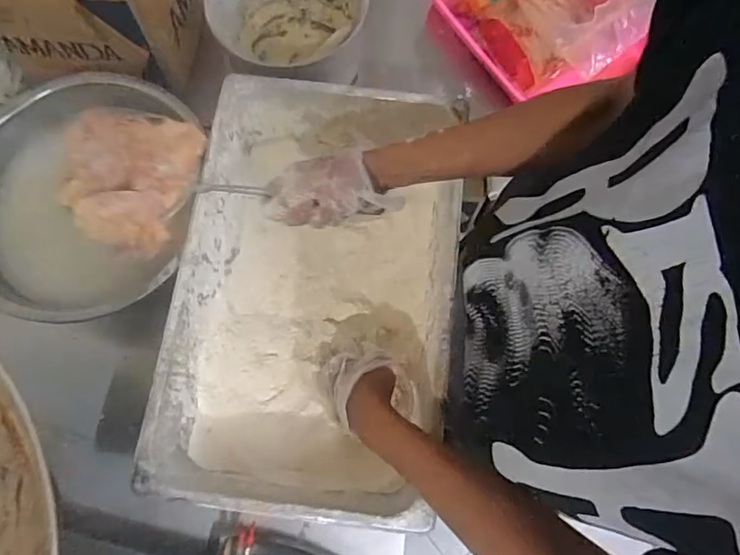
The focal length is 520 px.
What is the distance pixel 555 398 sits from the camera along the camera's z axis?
1.112ft

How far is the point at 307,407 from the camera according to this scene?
0.710 metres

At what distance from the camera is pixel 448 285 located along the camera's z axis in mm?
616

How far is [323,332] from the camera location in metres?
0.726

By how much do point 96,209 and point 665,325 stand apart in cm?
56.1

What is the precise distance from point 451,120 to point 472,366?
0.416 metres

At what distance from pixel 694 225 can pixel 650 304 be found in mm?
46

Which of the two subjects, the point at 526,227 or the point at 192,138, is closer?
the point at 526,227

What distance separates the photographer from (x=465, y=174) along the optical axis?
53.6cm

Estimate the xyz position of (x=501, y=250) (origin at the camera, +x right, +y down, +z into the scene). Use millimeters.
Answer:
(105, -21, 414)

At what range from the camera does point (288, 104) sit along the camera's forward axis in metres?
0.717

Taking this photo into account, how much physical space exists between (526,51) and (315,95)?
35.3cm

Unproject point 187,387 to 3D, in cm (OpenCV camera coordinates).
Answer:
(-22.4, 13.5, 63.5)

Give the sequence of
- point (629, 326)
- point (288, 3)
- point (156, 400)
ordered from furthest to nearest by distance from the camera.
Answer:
point (288, 3), point (156, 400), point (629, 326)

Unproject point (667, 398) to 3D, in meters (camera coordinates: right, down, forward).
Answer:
(0.146, 0.059, 0.254)

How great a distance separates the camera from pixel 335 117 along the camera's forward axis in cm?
73.0

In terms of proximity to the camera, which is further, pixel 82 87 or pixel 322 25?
pixel 322 25

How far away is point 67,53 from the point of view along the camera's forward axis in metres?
0.752

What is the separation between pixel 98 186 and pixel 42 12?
270mm

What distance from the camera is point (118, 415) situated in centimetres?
87.1

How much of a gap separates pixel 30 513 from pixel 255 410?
0.919 feet

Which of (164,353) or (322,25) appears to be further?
(322,25)

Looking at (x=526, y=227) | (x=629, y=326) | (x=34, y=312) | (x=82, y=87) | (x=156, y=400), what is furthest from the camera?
(x=82, y=87)
